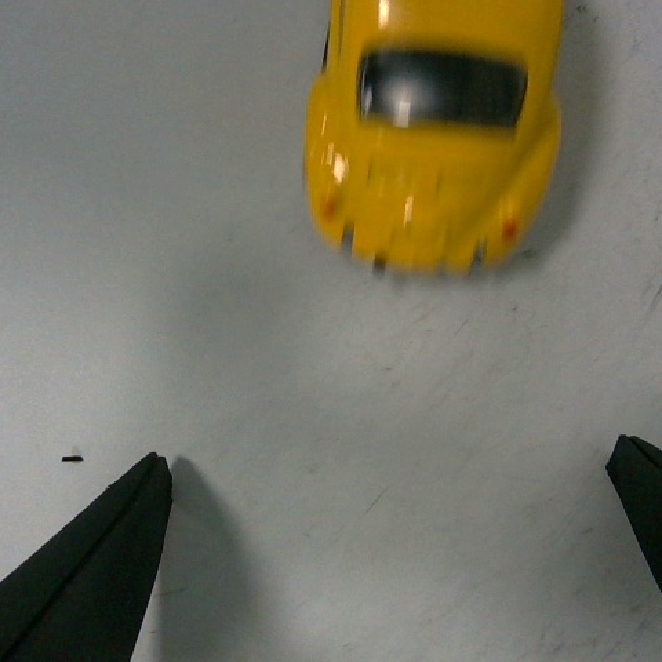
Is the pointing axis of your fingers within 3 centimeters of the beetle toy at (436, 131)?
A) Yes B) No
B)
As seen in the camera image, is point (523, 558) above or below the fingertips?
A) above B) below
B)
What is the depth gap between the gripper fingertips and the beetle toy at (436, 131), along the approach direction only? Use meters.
0.016 meters
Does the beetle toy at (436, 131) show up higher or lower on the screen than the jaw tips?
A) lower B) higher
B)
